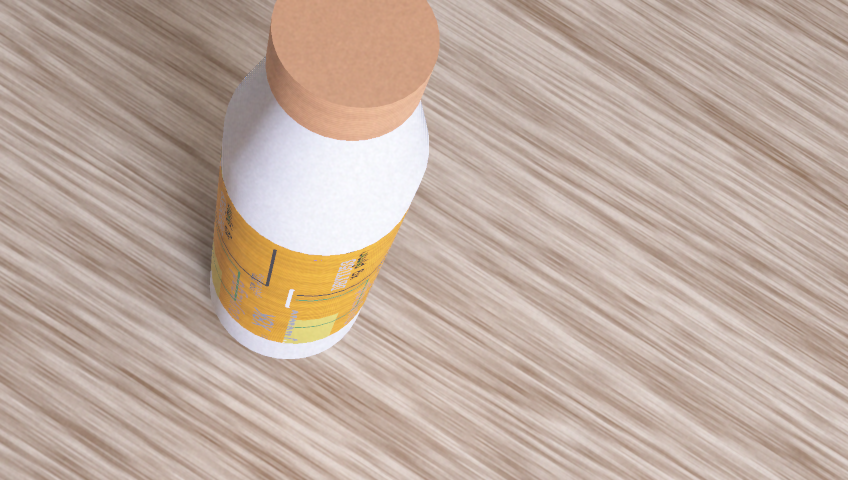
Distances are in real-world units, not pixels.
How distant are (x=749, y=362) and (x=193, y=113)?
17.9 centimetres

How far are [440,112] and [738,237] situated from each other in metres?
0.10

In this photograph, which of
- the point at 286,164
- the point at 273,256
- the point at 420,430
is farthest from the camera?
the point at 420,430

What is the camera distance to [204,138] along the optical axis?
13.49 inches

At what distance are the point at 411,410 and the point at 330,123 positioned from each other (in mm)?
135

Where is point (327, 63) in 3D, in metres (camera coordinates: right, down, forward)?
(-0.017, -0.031, 0.205)

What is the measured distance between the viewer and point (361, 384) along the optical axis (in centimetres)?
32.5

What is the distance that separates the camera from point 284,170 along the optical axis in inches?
8.93

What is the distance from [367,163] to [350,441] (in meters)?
0.12

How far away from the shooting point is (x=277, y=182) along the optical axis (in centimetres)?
23.0

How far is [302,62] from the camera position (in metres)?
0.20

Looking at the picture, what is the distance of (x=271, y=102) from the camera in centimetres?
22.1

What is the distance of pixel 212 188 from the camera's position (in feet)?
1.11

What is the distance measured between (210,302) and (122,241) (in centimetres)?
3.0

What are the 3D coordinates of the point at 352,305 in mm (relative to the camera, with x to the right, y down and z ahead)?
(-18, 16, 297)

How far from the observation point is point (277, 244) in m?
0.25

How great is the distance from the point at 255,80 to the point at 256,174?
0.060 feet

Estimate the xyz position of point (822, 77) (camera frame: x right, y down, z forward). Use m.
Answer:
(0.133, -0.054, 0.395)

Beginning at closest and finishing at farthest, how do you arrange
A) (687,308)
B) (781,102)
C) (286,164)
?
(286,164)
(687,308)
(781,102)

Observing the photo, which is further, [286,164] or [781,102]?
[781,102]

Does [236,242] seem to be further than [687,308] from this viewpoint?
No

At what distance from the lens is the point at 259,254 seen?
10.19 inches
